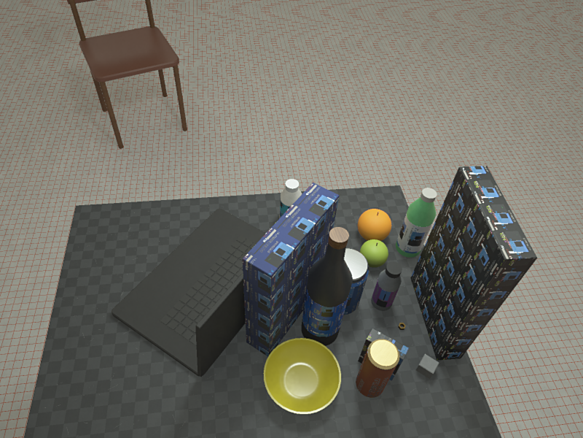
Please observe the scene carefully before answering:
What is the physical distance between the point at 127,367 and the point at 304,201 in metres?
0.455

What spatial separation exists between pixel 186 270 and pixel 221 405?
29.6 centimetres

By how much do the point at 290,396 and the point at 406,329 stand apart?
10.79 inches

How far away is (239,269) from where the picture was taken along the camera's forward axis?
1004mm

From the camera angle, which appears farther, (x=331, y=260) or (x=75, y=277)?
(x=75, y=277)

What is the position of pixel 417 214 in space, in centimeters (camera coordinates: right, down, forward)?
(26.3, -0.8, 96.7)

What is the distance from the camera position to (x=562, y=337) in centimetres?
199.7

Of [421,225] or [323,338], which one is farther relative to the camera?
[421,225]

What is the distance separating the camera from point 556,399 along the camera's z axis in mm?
1818

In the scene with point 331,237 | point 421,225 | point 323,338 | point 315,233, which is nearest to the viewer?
point 331,237

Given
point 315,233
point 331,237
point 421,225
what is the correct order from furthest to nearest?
point 421,225 → point 315,233 → point 331,237

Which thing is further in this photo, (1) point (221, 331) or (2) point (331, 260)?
(1) point (221, 331)

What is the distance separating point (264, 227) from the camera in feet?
3.608

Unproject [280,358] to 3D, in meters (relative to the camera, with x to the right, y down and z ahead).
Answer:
(-0.021, 0.261, 0.872)

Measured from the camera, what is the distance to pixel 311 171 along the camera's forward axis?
102.35 inches

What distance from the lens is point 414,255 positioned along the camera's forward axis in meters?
1.061

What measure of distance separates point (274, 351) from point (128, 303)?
1.034 feet

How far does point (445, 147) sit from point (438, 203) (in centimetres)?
48.2

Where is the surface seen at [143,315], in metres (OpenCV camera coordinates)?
(-0.292, 0.191, 0.920)

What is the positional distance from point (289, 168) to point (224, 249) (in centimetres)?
161.0

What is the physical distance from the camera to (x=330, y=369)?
861 mm

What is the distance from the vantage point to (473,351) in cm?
193.4

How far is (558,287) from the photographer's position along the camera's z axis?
2.169 metres
